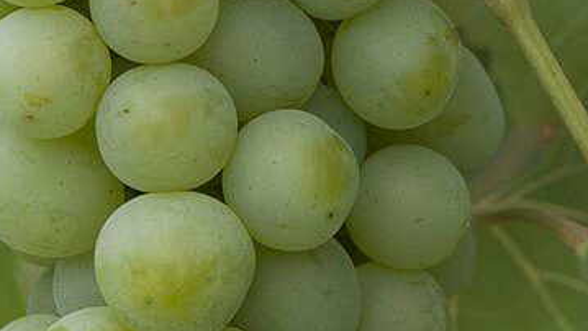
> What's the range from the camera to the single grape near (174, 266)?
a: 21 cm
b: 32 cm
b
> 50 cm: is the bunch of grapes farther than that from the camera?
a: Yes
b: No
b
> what depth is the surface at (420, 46) at
a: 23 cm
b: 33 cm
c: 48 cm
b
> What's the spatial distance between the single grape near (174, 266) and the bunch of grapes near (212, 105)?
a: 1 cm
b: 2 cm
b
